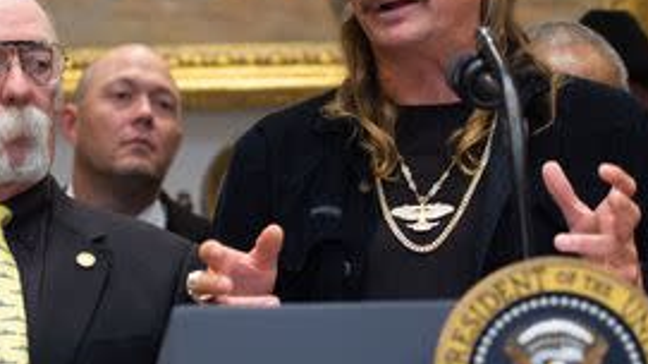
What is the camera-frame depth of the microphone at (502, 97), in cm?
293.4
